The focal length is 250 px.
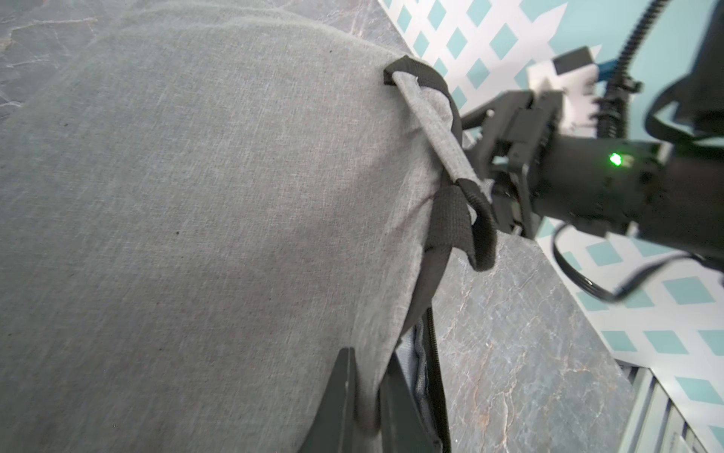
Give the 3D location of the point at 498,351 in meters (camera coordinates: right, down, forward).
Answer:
(0.143, 0.129, 0.268)

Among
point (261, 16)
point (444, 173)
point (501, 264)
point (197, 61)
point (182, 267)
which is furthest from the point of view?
point (501, 264)

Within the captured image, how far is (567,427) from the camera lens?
10.42 inches

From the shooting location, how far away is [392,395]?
71 millimetres

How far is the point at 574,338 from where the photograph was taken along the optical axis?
316 mm

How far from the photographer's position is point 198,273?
0.151m

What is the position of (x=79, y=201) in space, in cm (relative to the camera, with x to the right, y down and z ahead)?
(-16.4, -1.0, 14.6)

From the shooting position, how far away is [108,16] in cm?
23.9

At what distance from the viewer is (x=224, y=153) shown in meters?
0.179

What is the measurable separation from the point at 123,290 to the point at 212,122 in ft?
0.382

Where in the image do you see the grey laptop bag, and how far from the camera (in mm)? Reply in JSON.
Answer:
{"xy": [196, 196], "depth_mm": 164}

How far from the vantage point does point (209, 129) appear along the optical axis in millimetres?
184

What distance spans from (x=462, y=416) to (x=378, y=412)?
0.691 ft

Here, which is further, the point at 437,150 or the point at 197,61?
the point at 197,61

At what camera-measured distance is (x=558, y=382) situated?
0.923 ft

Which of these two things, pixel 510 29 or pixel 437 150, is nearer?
pixel 437 150

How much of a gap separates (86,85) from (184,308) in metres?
0.164

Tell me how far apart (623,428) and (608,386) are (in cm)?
3.9
